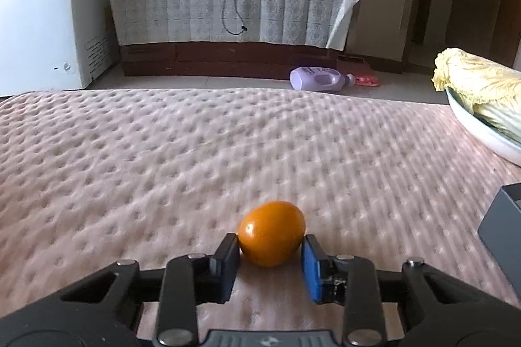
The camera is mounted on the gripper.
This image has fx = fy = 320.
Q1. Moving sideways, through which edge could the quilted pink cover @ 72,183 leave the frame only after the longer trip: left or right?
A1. Right

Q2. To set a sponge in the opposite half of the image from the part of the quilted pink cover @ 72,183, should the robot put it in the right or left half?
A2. Right

